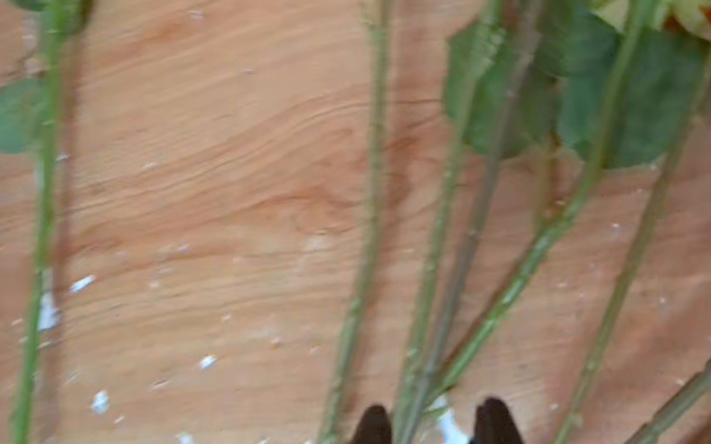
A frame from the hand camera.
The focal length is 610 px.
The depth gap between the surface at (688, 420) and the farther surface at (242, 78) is 2.9 inches.
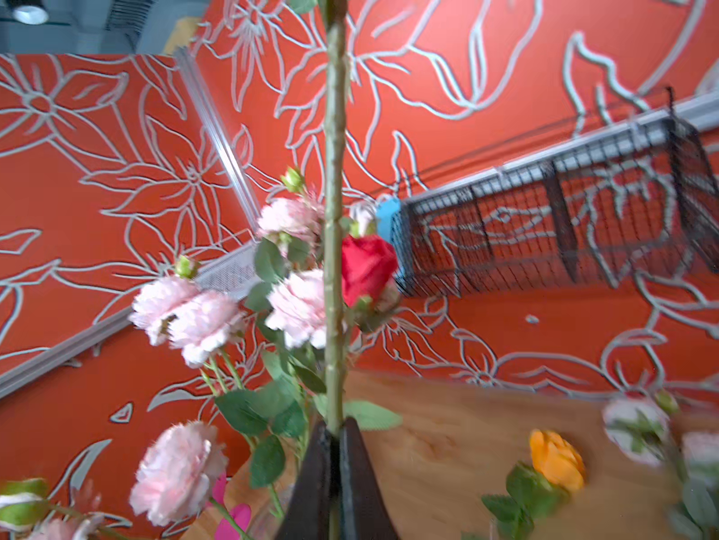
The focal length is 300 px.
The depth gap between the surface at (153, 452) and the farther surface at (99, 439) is 12.0 inches.
